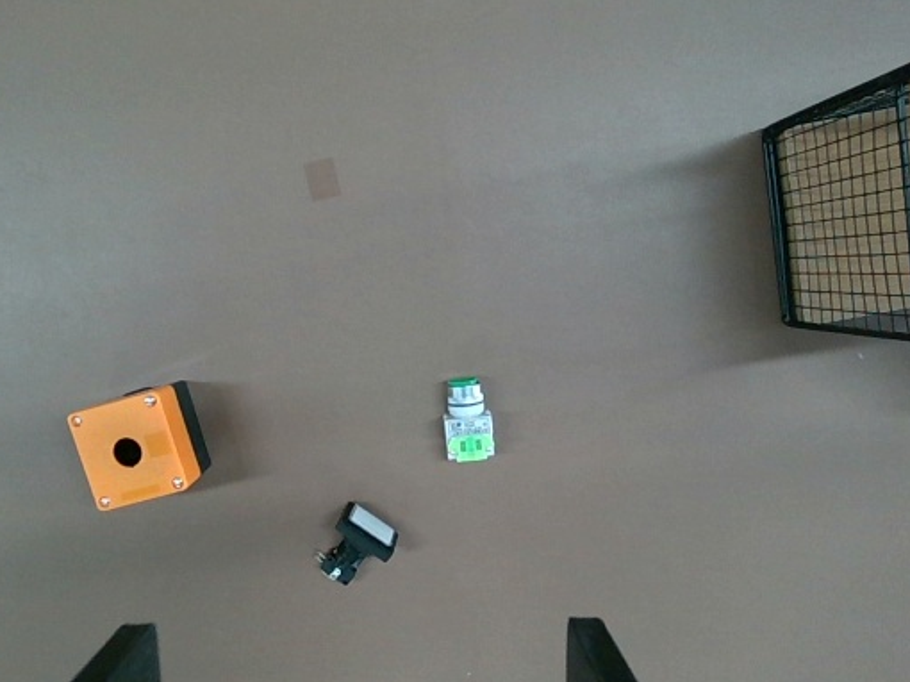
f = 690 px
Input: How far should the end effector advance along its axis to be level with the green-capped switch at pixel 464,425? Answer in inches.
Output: ~15.0 in
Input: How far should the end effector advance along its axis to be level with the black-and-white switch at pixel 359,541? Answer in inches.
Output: ~15.0 in
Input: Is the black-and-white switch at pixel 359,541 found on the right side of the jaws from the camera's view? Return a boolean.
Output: false
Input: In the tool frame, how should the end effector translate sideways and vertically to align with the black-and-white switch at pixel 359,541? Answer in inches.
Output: left: 1.2 in and down: 4.1 in
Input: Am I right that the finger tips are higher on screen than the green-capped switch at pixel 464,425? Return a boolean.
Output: false
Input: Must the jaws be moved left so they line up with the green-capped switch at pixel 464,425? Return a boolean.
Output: false
